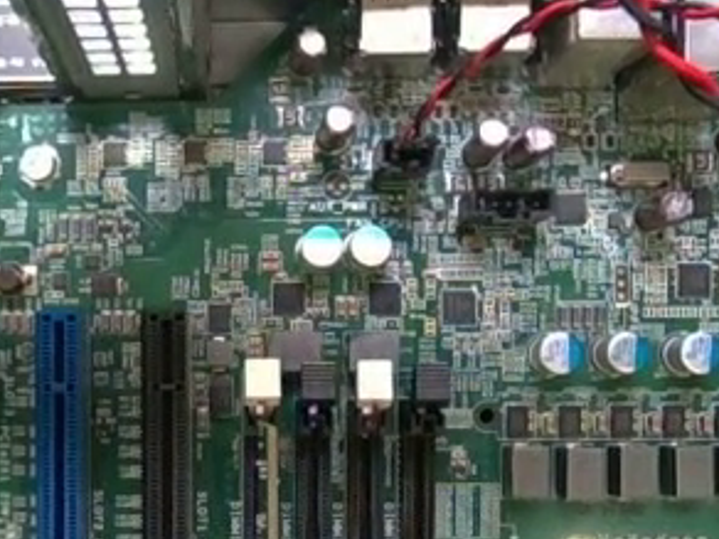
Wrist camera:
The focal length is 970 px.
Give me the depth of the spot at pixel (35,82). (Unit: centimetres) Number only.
18.9
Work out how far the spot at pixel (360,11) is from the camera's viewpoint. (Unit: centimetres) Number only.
18.9
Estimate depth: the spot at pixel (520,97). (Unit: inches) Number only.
8.1
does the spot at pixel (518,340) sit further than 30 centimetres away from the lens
no
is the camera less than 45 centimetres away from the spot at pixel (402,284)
yes
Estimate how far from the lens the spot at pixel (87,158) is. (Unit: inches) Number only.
7.6
